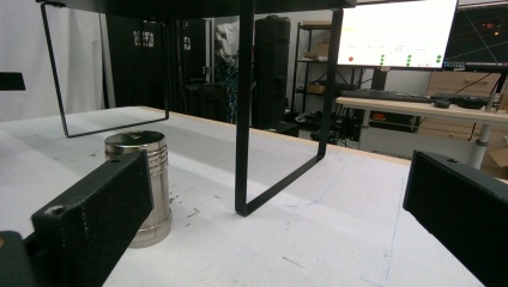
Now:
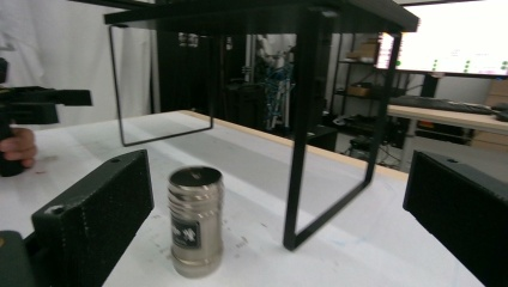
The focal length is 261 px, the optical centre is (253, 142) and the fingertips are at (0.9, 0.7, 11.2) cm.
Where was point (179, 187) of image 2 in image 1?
[115, 146]
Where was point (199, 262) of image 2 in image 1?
[144, 229]
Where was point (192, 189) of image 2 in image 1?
[131, 146]
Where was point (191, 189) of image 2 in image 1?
[129, 146]
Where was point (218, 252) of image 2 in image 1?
[165, 220]
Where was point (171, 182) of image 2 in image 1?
[107, 142]
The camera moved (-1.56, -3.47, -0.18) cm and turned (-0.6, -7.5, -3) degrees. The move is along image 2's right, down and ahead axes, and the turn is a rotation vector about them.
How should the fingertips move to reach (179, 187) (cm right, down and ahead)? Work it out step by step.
Same point in image 1: (115, 146)
Lens distortion: small
Without the rotation = (115, 146) rotated by (0.6, 7.5, 3) degrees = (156, 137)
Parallax in y = 137 - 187 = -50 px
Pixels from centre = 137 - 142 = -5 px
Depth = (focal length · move down - pixels from centre · move ahead) / parallax = (261 · (-3.47) - (-5) · (-0.18)) / (-50) = (-905.67 - 0.9) / (-50) = -906.57 / (-50) = 18.1 cm
Right of the camera = (x - centre x) · depth / focal length = (179 - 253) · 18.1 / 261 = -5.1 cm
Down from the camera = (y - centre y) · depth / focal length = (187 - 142) · 18.1 / 261 = 3.1 cm
Offset = (right, down, depth) - fingertips = (-5.1, 3.1, 18.1) - (0.9, 0.7, 11.2) = (-6.0, 2.4, 6.9) cm
Between the fingers? no
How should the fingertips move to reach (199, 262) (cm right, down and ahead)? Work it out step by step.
Same point in image 1: (144, 229)
Lens distortion: small
Without the rotation = (144, 229) rotated by (0.6, 7.5, 3) degrees = (178, 217)
Parallax in y = 217 - 262 = -45 px
Pixels from centre = 217 - 142 = 75 px
Depth = (focal length · move down - pixels from centre · move ahead) / parallax = (261 · (-3.47) - 75 · (-0.18)) / (-45) = (-905.67 - (-13.5)) / (-45) = -892.17 / (-45) = 19.8 cm
Right of the camera = (x - centre x) · depth / focal length = (199 - 253) · 19.8 / 261 = -4.1 cm
Down from the camera = (y - centre y) · depth / focal length = (262 - 142) · 19.8 / 261 = 9.1 cm
Offset = (right, down, depth) - fingertips = (-4.1, 9.1, 19.8) - (0.9, 0.7, 11.2) = (-5.0, 8.4, 8.6) cm
Between the fingers? no
